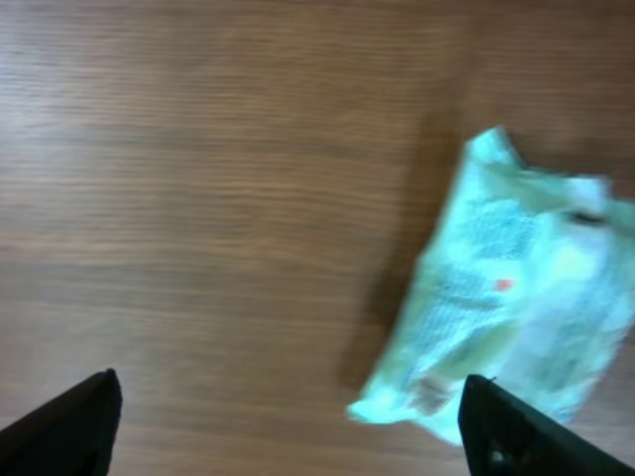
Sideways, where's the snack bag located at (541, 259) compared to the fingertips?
0.091 m right
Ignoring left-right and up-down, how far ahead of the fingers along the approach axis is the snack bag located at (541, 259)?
0.066 m
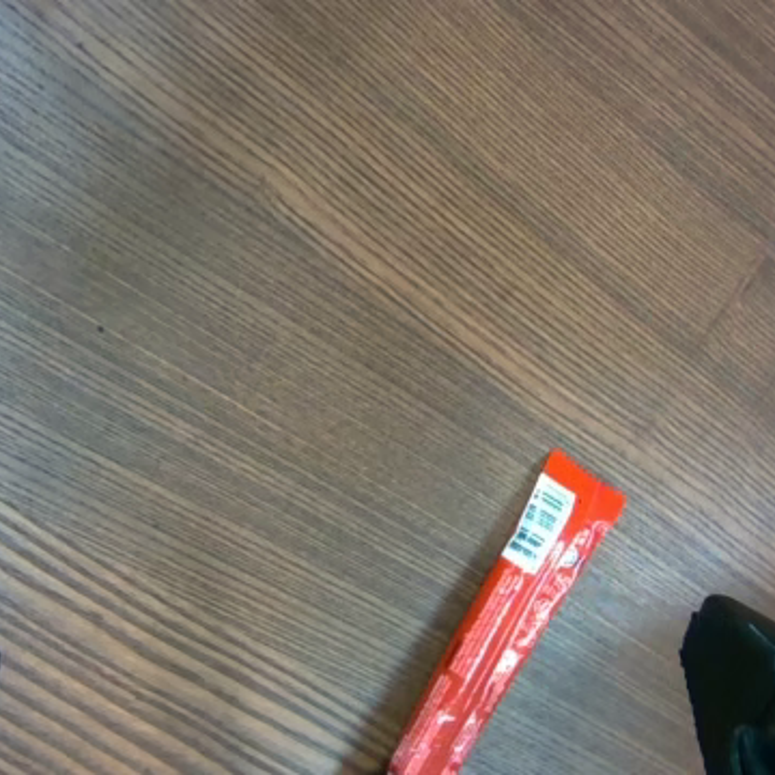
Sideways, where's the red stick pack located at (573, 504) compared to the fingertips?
0.083 m right
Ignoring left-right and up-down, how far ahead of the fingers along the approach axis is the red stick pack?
0.138 m
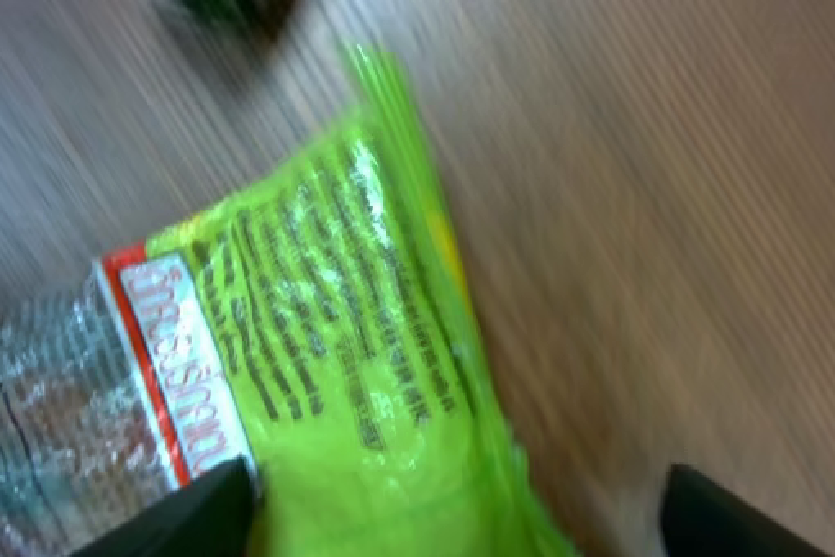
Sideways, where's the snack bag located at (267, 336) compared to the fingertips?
0.033 m left
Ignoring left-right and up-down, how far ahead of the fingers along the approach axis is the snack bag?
0.009 m
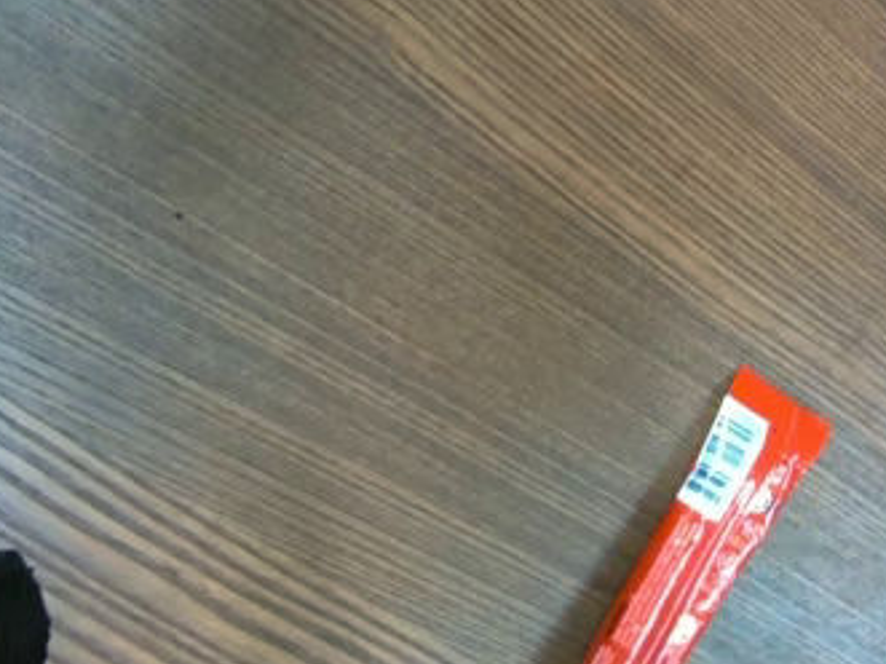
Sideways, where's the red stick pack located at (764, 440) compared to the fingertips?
0.083 m right
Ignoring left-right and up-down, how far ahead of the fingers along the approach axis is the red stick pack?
0.137 m
